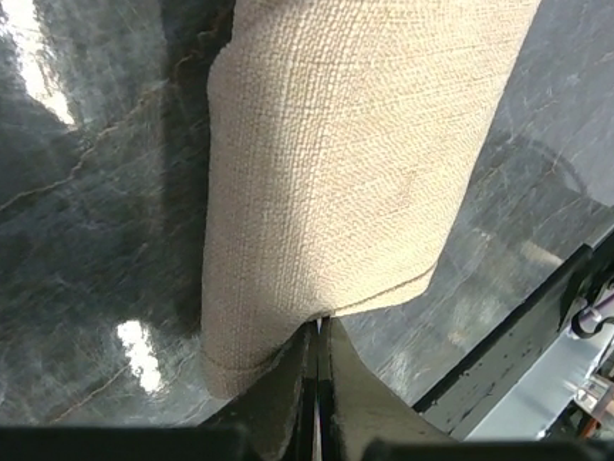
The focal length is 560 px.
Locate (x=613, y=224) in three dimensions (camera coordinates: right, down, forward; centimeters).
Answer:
(25.0, -0.5, 44.4)

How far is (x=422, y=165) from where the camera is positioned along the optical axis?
12.6 cm

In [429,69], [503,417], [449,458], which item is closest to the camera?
[449,458]

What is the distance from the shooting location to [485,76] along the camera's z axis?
125mm

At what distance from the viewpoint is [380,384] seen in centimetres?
9.8

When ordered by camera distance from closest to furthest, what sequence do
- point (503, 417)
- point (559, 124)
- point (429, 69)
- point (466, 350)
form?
point (429, 69), point (559, 124), point (466, 350), point (503, 417)

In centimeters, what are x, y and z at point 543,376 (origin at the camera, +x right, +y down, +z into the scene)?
(25.0, 15.4, 57.2)

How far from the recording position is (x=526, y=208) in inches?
10.56

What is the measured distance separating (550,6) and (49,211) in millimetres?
169

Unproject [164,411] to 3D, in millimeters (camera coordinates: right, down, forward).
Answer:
(-37, 47, 144)

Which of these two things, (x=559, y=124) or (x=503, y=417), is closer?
(x=559, y=124)

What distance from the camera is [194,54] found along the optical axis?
0.327ft

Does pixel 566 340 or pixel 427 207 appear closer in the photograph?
pixel 427 207

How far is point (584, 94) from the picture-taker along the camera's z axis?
24.8cm

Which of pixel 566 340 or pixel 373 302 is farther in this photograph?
pixel 566 340

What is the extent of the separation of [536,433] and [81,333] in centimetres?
87.9

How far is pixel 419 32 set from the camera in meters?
0.101

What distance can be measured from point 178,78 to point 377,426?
0.067 meters

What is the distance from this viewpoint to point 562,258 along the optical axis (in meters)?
0.376

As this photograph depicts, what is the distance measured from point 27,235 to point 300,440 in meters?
0.057

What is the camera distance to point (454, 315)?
0.272 metres

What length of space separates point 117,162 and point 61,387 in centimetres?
5.0
